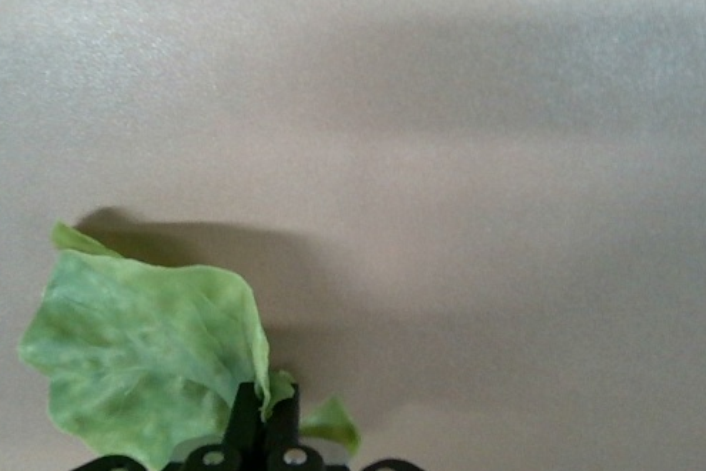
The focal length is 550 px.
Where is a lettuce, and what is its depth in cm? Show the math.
Location: (144, 353)
Endpoints: (31, 325), (286, 396)
Size in the image = √((286 - 31)² + (396 - 325)²) = 265 px
True size ≈ 7.2 cm
Distance = focal length × true size / size in the image = 550 × 7.2 / 265 = 14.9 cm
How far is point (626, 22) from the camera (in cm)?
14.3
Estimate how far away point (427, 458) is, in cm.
18.7
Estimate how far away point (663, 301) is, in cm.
16.4
